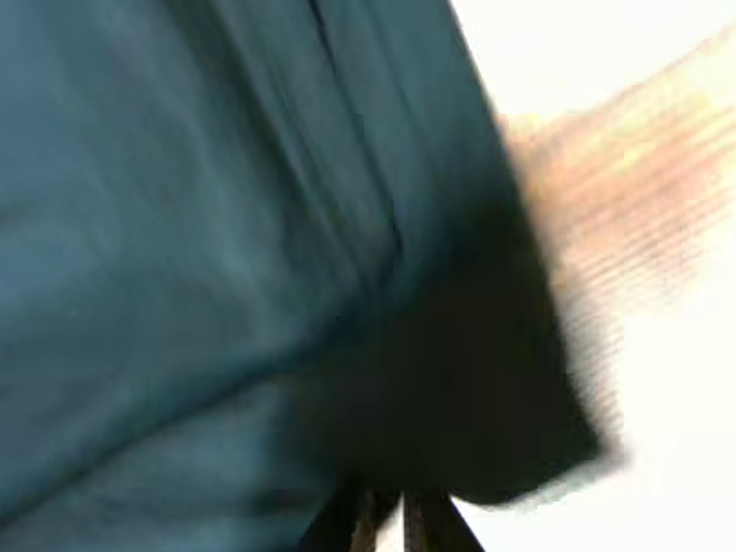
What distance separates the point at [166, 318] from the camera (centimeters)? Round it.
About 17 cm.
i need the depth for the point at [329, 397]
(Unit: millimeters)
About 175 mm.
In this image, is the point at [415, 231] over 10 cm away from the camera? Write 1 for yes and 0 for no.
1
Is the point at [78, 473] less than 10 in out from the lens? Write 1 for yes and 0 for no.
1
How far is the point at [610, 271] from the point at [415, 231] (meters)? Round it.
About 0.05 m.
